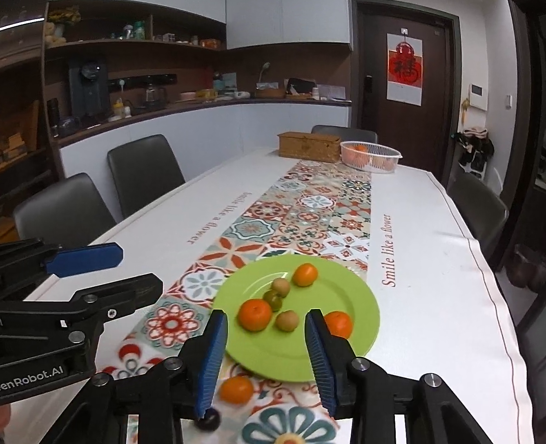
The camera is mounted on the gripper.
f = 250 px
estimated 3D distance, the woven box located at column 310, row 145 to the spot at pixel column 352, row 320	848 millimeters.
the woven box located at column 310, row 145 depth (from camera)	1014 millimeters.
nearer the camera, the spot at pixel column 70, row 249 or the spot at pixel column 284, row 386	The spot at pixel column 70, row 249.
the green plate located at column 365, row 323–the spot at pixel column 318, row 149 distance	842 millimeters.
viewer distance to the green plate located at column 365, row 323	284 millimeters.
